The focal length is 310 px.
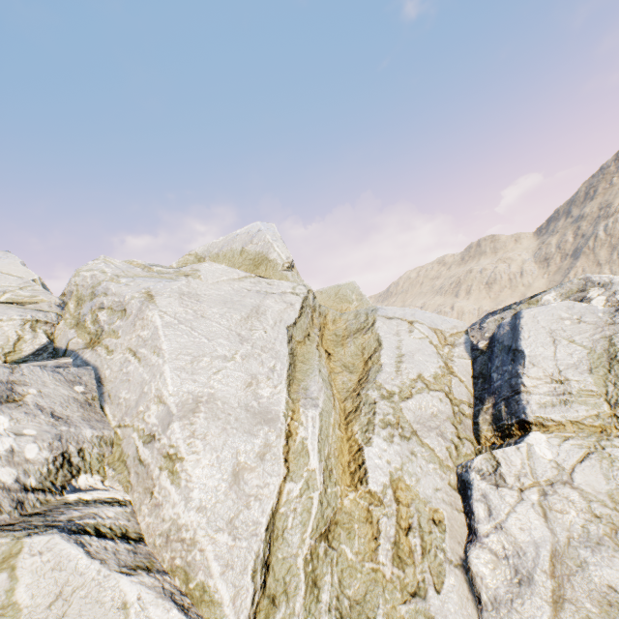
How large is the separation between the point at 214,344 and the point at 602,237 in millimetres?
80022

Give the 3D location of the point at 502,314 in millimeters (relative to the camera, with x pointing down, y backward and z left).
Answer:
(162, -9445, -5889)

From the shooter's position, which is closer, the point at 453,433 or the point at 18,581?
the point at 18,581

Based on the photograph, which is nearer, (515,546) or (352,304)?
(515,546)

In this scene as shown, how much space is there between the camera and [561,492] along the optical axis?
496 cm

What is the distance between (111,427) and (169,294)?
3.03m

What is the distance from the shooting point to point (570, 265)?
62781mm

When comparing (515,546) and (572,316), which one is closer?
(515,546)

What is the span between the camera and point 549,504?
4.91m

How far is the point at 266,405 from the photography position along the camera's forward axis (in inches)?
229

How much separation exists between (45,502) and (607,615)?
25.3 feet

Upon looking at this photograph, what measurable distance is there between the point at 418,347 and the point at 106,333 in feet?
26.2

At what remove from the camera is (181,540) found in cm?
404

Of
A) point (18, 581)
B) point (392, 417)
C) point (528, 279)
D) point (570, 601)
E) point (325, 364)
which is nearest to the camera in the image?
point (18, 581)

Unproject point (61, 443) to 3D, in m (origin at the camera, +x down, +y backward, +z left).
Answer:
(2.18, -5.04, 4.04)

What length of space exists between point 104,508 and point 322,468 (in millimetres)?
3321

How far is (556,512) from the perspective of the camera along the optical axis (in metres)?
4.83

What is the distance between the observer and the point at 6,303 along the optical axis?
872cm

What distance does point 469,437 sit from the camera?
23.3 ft

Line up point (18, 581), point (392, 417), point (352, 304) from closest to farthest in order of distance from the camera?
point (18, 581), point (392, 417), point (352, 304)

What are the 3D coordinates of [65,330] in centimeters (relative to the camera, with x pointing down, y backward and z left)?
(54, -806, 636)

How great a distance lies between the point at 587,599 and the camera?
4.14 metres

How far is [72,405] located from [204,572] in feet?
13.1
